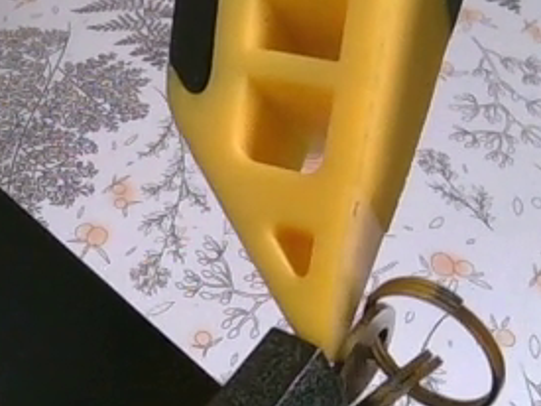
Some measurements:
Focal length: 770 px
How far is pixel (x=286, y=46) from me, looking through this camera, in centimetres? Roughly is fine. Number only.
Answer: 10
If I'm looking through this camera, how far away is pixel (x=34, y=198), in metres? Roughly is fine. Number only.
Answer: 0.36
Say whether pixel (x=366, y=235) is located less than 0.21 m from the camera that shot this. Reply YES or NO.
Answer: YES
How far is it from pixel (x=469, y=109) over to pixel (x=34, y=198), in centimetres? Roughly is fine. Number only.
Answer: 24
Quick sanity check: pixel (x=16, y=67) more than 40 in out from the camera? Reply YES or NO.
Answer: NO
